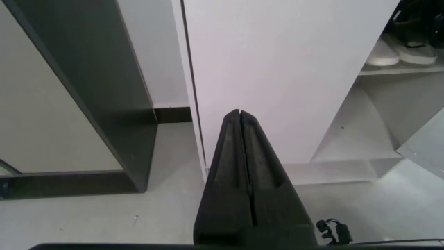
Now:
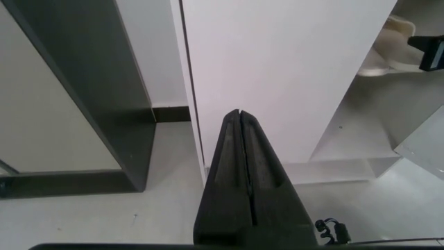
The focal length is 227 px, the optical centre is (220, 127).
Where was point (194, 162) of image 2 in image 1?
[196, 162]
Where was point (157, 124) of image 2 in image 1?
[159, 125]
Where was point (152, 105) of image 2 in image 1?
[153, 106]
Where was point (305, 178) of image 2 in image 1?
[307, 178]
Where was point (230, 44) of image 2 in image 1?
[232, 44]
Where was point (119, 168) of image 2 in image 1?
[121, 168]
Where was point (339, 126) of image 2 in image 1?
[341, 127]
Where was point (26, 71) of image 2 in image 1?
[28, 72]
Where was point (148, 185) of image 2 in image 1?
[149, 186]
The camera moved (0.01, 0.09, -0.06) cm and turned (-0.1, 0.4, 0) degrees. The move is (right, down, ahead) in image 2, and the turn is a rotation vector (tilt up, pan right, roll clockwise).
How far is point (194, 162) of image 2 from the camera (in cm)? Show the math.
Match in image 1: (196, 162)
Lens distortion: small
With the camera's turn undone = (196, 162) rotated by (0.1, -0.4, 0) degrees = (194, 162)
Shift in x = 194 - 194 = 0 px, too small to triangulate
Estimated depth ≈ 61.6 cm
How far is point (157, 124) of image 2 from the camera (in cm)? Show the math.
Match in image 1: (159, 125)
Lens distortion: small
With the camera's turn undone = (159, 125) rotated by (0.1, -0.4, 0) degrees = (157, 125)
Shift in y = 125 - 124 = 1 px, too small to triangulate
Estimated depth ≈ 69.5 cm
